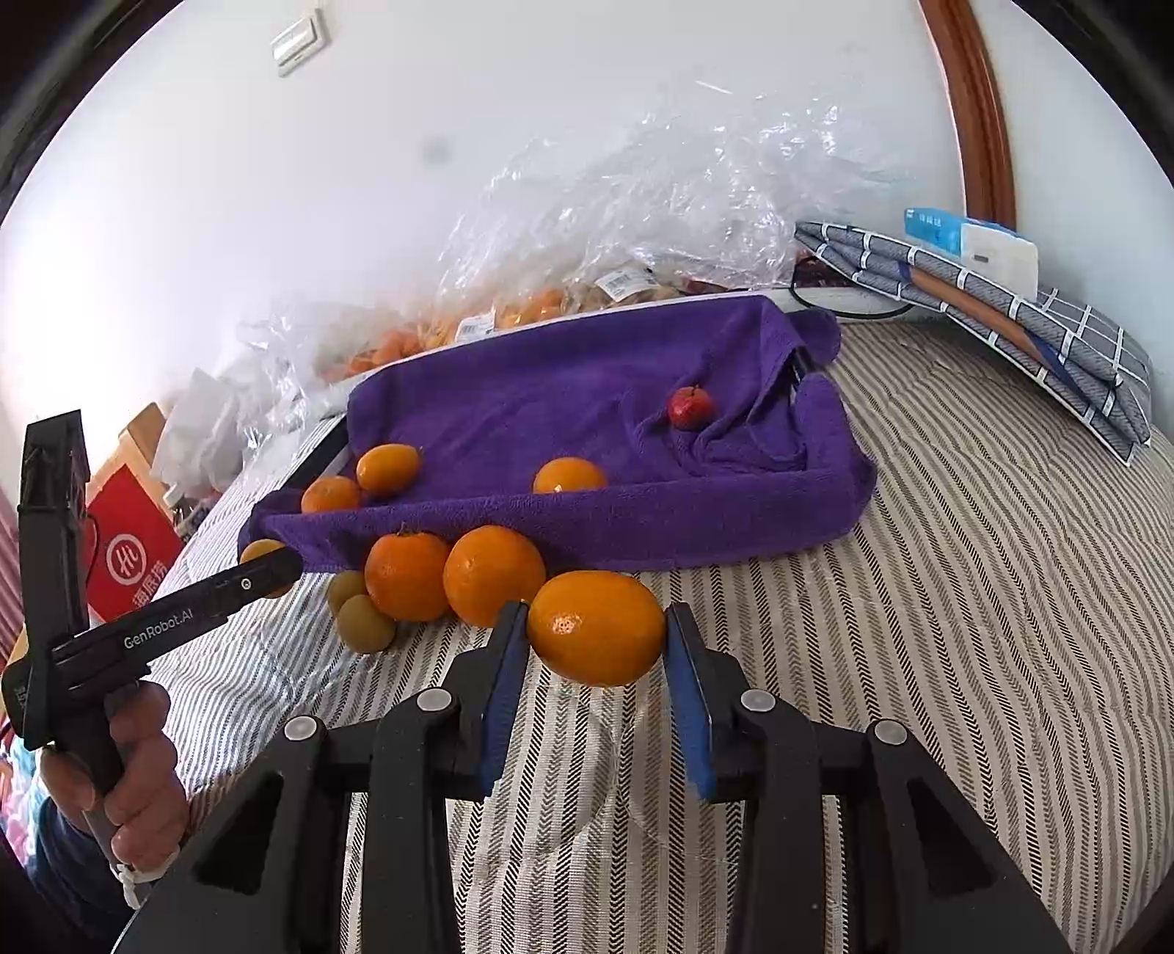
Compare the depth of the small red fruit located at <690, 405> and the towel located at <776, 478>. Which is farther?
I think the small red fruit.

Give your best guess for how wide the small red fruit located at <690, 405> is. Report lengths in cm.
Approximately 2.5 cm.

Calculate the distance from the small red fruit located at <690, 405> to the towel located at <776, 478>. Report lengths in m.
I get 0.089 m.

